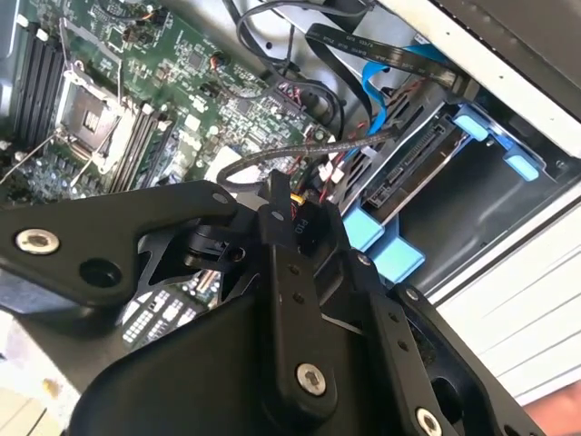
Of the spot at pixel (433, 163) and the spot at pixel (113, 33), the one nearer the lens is the spot at pixel (433, 163).
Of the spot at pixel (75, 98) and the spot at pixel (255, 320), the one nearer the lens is the spot at pixel (255, 320).
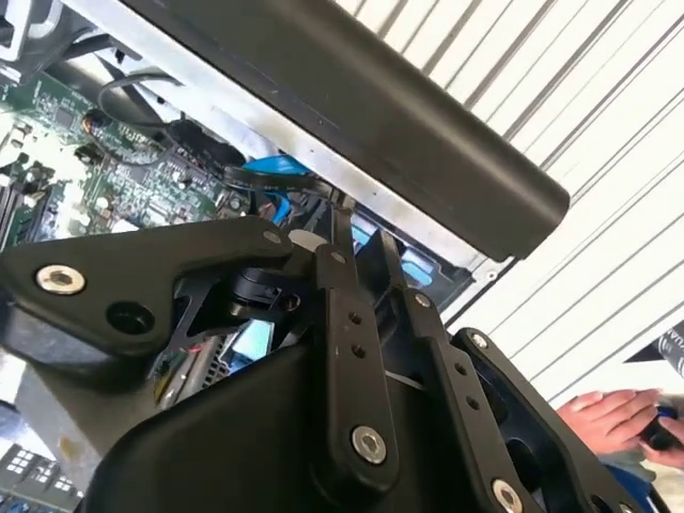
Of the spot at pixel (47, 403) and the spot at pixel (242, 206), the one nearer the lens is the spot at pixel (47, 403).
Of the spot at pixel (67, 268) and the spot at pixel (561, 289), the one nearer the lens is the spot at pixel (67, 268).
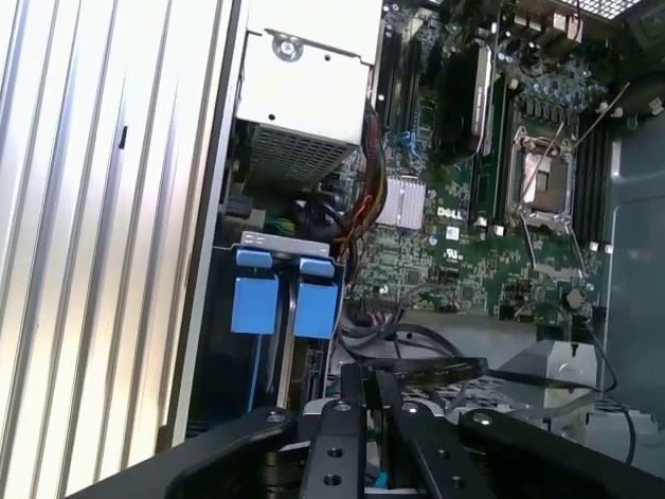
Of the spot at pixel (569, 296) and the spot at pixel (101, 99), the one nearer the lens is the spot at pixel (101, 99).
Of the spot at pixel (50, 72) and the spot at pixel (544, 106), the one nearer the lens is the spot at pixel (50, 72).
